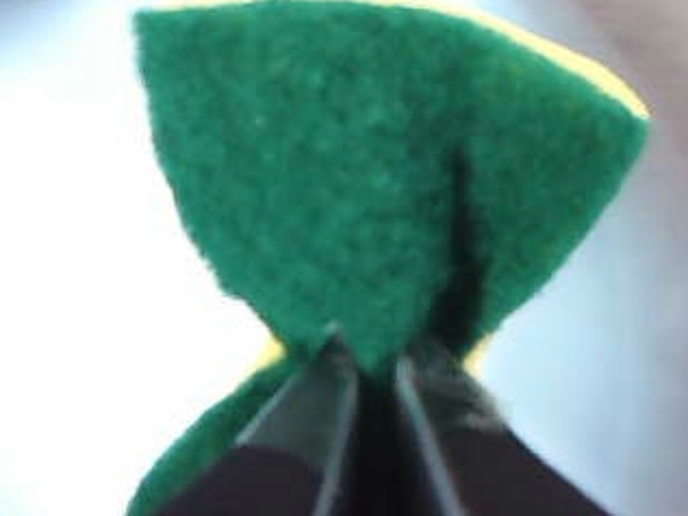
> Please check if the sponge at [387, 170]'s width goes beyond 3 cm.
Yes
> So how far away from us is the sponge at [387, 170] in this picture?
Approximately 5.0 in
